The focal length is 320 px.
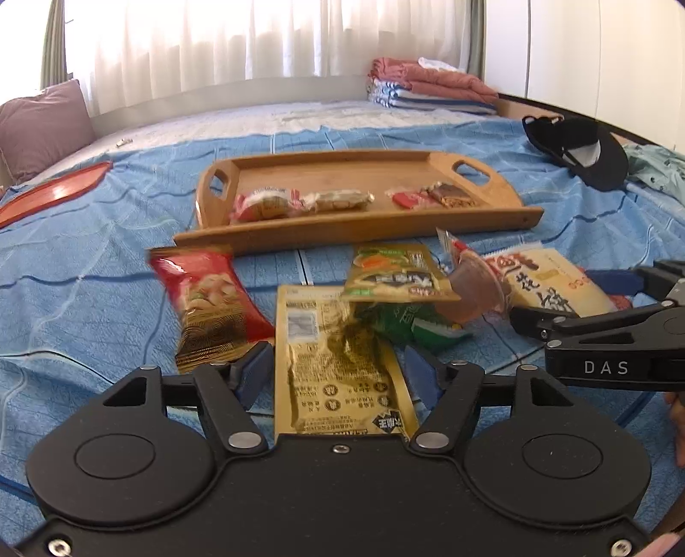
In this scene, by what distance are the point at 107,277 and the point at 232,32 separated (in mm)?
1528

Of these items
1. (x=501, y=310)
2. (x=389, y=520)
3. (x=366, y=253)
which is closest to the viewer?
(x=389, y=520)

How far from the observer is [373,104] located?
54.14 inches

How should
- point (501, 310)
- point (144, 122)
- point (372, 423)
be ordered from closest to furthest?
1. point (372, 423)
2. point (501, 310)
3. point (144, 122)

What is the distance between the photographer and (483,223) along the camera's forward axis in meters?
0.294

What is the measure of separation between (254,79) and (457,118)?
979mm

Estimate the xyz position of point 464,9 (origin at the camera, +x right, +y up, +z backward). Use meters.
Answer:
(0.705, 1.505, -1.280)

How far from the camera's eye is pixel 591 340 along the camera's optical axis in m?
0.100

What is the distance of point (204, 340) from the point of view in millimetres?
146

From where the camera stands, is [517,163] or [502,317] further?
[517,163]

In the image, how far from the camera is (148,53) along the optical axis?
1.085 m

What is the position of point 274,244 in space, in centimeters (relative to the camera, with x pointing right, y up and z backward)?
(-5.5, 2.1, -25.7)

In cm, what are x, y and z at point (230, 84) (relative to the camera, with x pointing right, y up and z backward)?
(-55.0, 91.7, -131.3)

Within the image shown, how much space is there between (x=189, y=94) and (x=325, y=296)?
1.590 meters

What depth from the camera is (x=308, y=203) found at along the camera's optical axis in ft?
0.996

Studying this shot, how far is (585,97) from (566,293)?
1206 millimetres

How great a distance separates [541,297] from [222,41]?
1.663 metres

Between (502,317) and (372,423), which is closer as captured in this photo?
(372,423)

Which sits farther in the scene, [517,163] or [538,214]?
[517,163]

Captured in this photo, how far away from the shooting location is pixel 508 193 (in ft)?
1.095

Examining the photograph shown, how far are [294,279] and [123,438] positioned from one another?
0.602 feet

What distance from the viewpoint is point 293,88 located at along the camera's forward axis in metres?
1.412

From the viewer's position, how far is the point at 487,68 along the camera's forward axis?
131.1 centimetres
